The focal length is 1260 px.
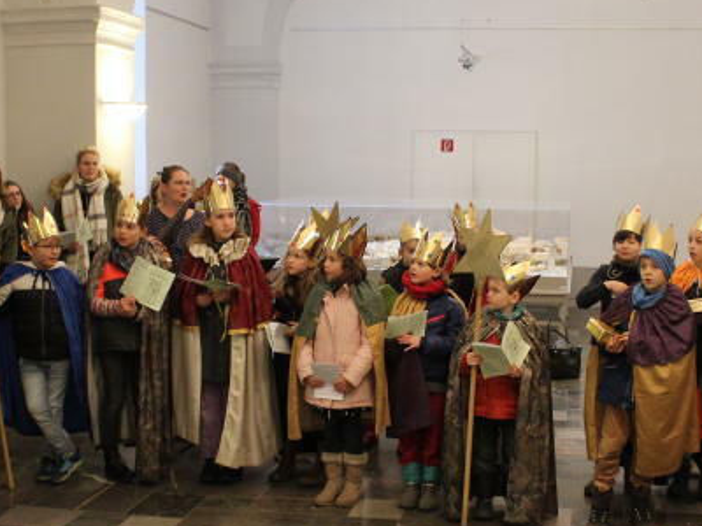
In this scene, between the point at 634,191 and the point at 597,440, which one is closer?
the point at 597,440

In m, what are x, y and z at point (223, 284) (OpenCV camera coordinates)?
(-0.69, 0.12, 6.89)

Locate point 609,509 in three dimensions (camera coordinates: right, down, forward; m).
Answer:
(1.32, 1.26, 6.44)

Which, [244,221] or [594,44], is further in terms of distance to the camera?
[594,44]

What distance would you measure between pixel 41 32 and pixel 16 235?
2.05m

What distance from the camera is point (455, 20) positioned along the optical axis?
15329mm

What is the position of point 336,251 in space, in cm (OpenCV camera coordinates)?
(-8, -6, 672)

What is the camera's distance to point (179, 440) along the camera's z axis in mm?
7819

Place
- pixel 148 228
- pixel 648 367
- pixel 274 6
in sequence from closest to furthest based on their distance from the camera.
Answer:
pixel 648 367
pixel 148 228
pixel 274 6

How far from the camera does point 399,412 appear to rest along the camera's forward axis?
21.5ft

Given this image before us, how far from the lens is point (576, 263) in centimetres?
1560

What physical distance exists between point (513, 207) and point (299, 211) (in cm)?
216

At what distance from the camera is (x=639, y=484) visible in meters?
6.35

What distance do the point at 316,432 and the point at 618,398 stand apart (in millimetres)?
1797

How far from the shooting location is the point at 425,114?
1557 cm

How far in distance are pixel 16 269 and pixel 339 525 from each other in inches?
90.9

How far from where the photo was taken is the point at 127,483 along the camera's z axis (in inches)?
282

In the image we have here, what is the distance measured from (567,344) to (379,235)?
14.2 feet

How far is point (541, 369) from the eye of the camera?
20.6ft

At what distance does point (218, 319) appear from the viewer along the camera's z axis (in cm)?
694

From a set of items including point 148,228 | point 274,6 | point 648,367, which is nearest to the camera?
point 648,367

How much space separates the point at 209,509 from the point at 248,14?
9423mm
